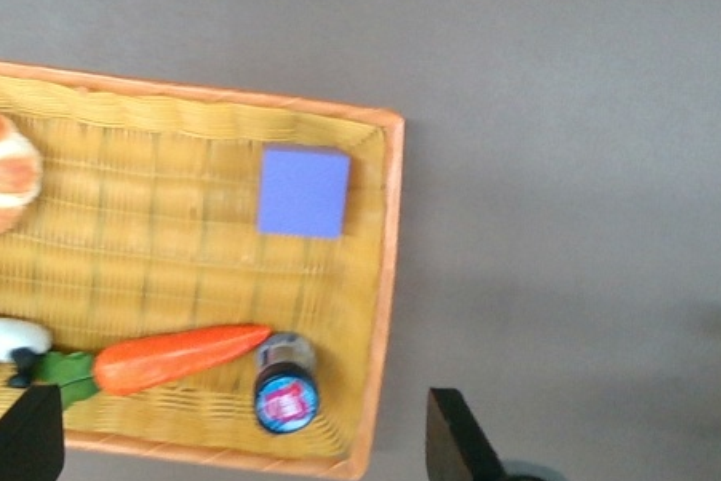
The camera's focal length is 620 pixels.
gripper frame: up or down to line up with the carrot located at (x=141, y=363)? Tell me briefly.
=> It's down in the gripper's frame.
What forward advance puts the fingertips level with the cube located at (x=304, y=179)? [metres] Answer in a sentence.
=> The along-axis distance from the fingertips to the cube located at (x=304, y=179) works out to 0.283 metres.
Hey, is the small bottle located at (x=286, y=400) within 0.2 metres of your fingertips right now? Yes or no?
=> No
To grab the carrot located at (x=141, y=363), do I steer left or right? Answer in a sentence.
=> Measured against the claw, the carrot located at (x=141, y=363) lies left.
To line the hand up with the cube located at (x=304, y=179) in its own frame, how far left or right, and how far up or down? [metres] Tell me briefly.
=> Move the gripper 0.025 metres right and 0.045 metres up.
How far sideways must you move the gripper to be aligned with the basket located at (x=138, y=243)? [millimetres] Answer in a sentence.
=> Compared with the fingertips, the basket located at (x=138, y=243) sits off to the side by 110 millimetres left.
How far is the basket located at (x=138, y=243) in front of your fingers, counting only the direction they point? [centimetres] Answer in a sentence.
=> For the fingertips to be even with the basket located at (x=138, y=243), the arm must advance 34.7 centimetres.
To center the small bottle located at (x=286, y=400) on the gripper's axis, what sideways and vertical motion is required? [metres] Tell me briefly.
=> Move the gripper 0.012 metres right and 0.110 metres down.
